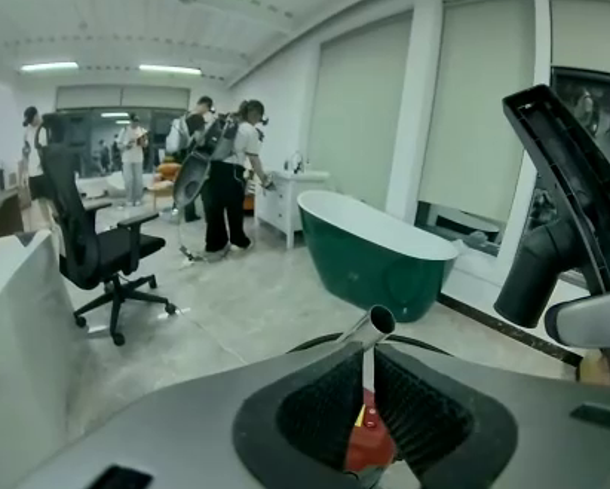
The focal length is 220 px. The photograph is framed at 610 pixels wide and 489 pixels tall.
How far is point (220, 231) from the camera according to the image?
2286 mm

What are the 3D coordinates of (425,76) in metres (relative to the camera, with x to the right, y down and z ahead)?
(0.853, -1.325, 1.303)

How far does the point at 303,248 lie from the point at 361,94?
1774mm

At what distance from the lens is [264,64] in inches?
139.45

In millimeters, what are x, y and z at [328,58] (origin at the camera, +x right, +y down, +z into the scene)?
(164, -2365, 2373)

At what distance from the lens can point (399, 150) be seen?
162.3cm

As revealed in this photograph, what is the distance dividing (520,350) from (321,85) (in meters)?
3.420

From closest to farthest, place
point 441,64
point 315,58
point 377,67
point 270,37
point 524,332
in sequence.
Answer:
point 524,332 → point 441,64 → point 377,67 → point 315,58 → point 270,37

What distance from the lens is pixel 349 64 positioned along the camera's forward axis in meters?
2.100

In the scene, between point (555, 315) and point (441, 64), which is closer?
point (555, 315)

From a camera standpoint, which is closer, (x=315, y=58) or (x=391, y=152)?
(x=391, y=152)

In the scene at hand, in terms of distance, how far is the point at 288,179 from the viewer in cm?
226.7

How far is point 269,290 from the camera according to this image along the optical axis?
1701 millimetres

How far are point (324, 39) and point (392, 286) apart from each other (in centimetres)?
311.3

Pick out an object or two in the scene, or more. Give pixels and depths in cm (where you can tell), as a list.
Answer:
- office chair (98, 250)
- silver wand (371, 329)
- green tub (374, 250): 122.9 cm

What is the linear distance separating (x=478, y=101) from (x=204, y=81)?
18.750 ft

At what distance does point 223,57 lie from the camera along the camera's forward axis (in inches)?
145.75

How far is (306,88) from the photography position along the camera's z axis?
2607 mm
